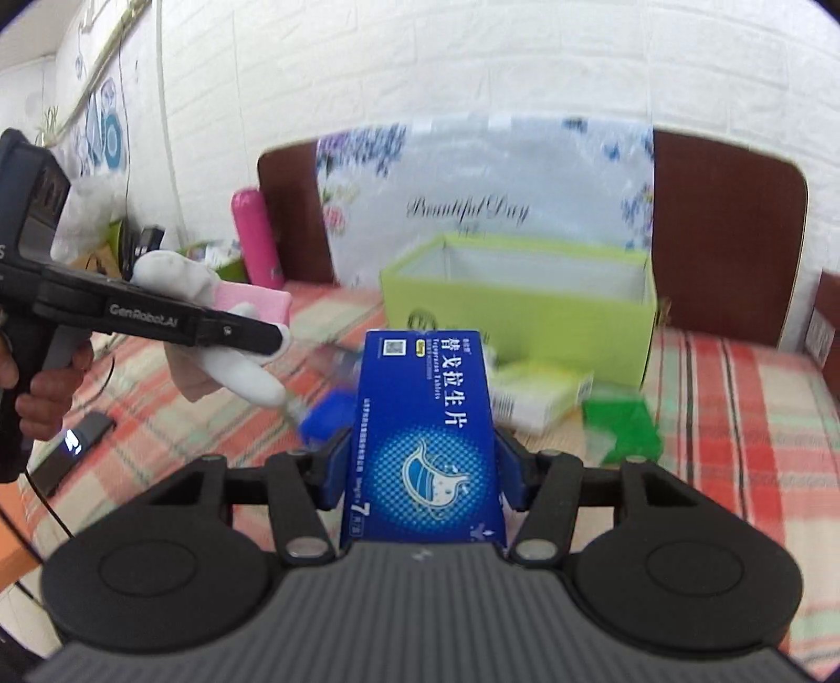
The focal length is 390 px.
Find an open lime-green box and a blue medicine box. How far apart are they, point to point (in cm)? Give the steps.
Open lime-green box: at (525, 314), depth ≈ 34.6 cm
Blue medicine box: at (425, 420), depth ≈ 13.0 cm
Difference across the image ≈ 10.6 cm
Depth difference = 34.6 − 13.0 = 21.6 cm
Straight-line distance = √(difference across the image² + depth difference²) = √(10.6² + 21.6²) = 24.1 cm
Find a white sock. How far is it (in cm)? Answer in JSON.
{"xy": [236, 373], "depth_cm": 17.6}
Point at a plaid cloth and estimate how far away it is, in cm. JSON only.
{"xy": [735, 420], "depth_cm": 27.0}
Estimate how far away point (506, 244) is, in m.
0.48
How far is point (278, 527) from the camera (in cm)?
6.2
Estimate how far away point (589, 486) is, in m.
0.08
